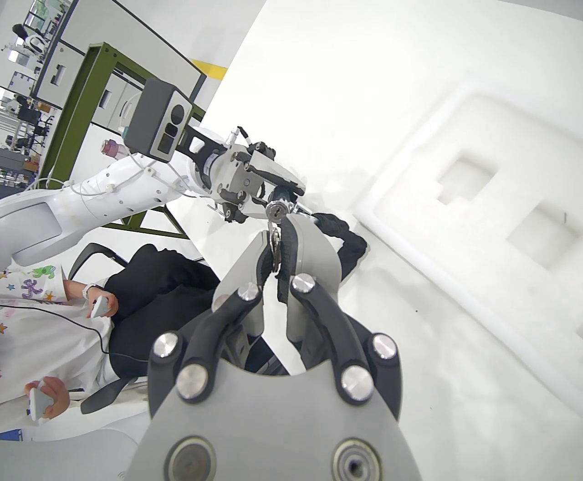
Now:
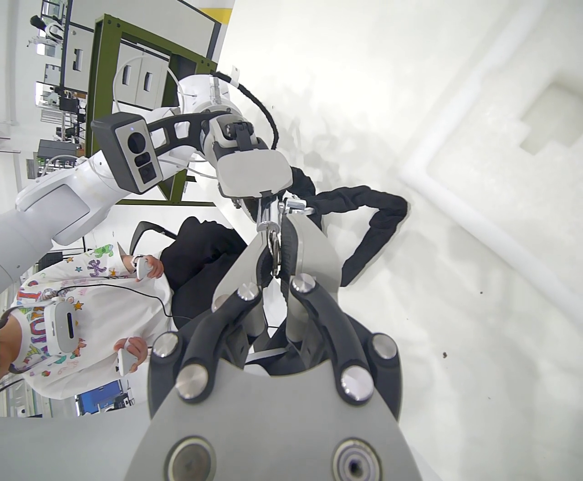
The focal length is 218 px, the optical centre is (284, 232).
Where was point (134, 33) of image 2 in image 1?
[128, 65]
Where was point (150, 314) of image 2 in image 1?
[82, 349]
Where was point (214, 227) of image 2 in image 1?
[174, 256]
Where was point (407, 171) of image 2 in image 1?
[360, 211]
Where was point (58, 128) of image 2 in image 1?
[9, 136]
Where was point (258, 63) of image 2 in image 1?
[245, 115]
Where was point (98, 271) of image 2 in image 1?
[32, 293]
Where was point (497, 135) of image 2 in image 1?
[421, 190]
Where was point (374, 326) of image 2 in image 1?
hidden
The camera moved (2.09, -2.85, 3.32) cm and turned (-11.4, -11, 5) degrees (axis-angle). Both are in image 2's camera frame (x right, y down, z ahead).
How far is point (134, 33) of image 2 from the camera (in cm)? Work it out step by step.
Same point in image 1: (128, 65)
Lens distortion: too large to triangulate
Depth by eye ~ 62.8 cm
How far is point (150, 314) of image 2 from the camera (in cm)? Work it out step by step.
Same point in image 1: (82, 349)
Lens distortion: too large to triangulate
Depth by eye ~ 74.5 cm
